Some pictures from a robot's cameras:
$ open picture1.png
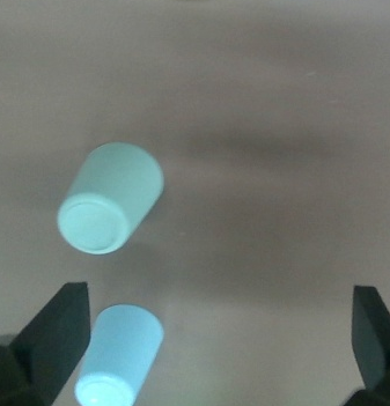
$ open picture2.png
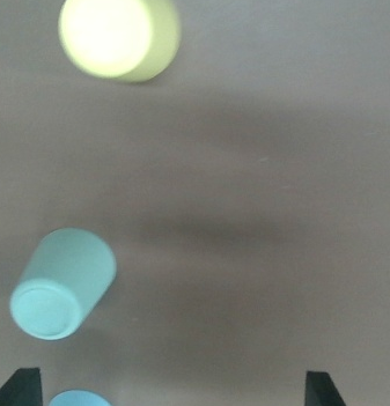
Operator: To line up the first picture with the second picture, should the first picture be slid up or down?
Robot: down
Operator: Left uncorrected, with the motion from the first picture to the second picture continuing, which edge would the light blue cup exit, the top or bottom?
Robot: bottom
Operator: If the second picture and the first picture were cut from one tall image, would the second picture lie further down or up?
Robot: up
